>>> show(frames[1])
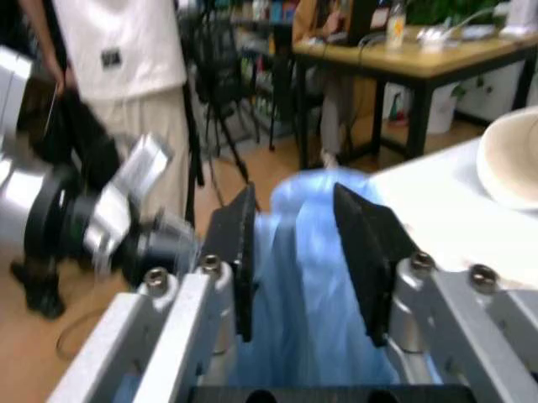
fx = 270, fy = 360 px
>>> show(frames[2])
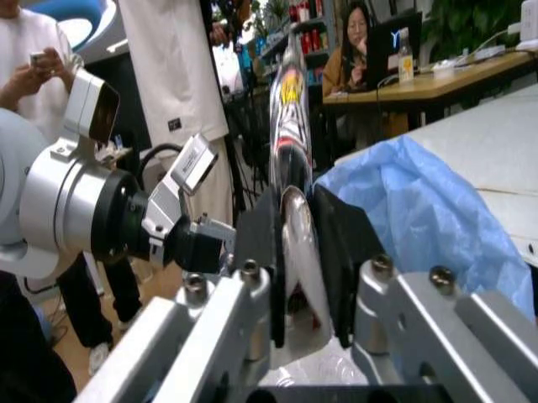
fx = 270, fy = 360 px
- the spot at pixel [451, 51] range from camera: 7 ft
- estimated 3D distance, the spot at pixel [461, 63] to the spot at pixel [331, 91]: 3 ft
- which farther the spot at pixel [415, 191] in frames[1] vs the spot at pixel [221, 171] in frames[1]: the spot at pixel [221, 171] in frames[1]
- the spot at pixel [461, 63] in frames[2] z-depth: 4 ft
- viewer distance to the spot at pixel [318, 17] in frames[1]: 6 ft
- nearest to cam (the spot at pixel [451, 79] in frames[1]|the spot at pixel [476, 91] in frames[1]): the spot at pixel [451, 79] in frames[1]
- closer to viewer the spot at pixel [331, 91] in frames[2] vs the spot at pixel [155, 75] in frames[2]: the spot at pixel [155, 75] in frames[2]
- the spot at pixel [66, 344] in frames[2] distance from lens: 6 ft
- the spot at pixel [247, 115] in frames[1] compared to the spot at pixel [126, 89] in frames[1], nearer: the spot at pixel [126, 89] in frames[1]
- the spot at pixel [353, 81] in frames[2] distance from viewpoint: 6 ft
